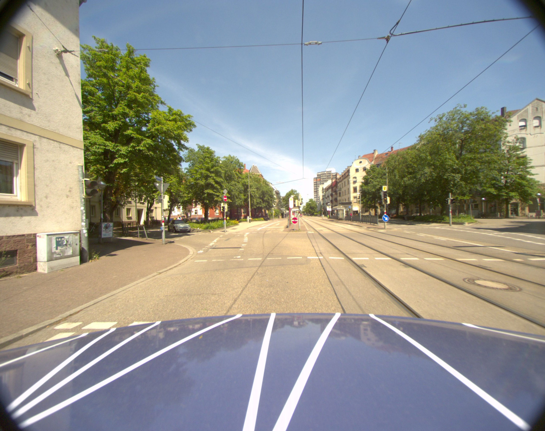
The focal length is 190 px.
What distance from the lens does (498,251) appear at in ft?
24.6

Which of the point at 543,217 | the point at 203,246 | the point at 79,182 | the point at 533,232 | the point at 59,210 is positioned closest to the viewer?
the point at 59,210

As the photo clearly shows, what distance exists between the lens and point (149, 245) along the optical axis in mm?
12275

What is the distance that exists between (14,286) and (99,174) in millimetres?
12385

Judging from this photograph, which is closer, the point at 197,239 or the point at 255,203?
the point at 197,239

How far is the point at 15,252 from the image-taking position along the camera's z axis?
4959mm

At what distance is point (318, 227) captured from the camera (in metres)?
23.9

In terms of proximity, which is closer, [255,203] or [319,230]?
[319,230]

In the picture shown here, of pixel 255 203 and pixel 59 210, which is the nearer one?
pixel 59 210

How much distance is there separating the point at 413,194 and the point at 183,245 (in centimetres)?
2801

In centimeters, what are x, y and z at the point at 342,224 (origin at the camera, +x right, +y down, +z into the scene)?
(1000, 103, 2779)

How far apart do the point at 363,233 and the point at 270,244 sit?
9.09 meters

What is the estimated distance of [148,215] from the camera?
3609 centimetres

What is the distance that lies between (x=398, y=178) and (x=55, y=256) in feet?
135

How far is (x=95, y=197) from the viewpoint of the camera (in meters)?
6.47

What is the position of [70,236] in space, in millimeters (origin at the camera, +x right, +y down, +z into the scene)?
(-6517, 603, 6154)

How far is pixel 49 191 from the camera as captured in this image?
571cm

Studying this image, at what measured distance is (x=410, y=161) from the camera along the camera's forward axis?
2861 cm

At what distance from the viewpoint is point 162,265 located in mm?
7260

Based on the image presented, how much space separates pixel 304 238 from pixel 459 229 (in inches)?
602

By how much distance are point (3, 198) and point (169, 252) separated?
563 cm

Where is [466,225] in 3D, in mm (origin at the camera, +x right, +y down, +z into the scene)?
(19319, 756, 19192)

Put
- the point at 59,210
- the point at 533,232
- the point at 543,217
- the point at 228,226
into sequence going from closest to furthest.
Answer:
1. the point at 59,210
2. the point at 533,232
3. the point at 228,226
4. the point at 543,217
